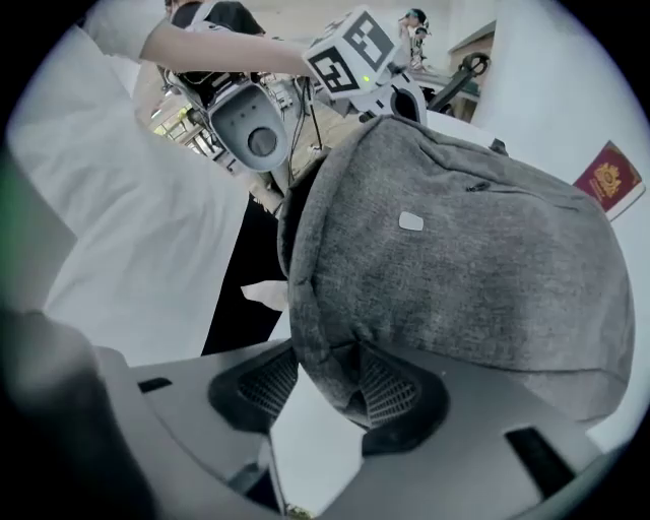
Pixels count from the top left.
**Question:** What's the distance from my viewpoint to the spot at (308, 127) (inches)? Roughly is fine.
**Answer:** The camera is 71 inches from the spot at (308, 127).

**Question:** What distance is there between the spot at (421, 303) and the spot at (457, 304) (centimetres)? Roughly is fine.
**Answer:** Around 3 centimetres, point to point.

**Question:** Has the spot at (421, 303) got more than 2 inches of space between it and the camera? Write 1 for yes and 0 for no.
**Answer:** 1

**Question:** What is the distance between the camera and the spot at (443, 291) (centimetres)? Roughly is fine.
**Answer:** I'd estimate 10 centimetres.

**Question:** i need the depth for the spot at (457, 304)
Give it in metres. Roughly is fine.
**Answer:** I'd say 0.10 metres.

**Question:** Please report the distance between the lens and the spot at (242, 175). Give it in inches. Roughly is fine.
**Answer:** Maybe 66 inches.

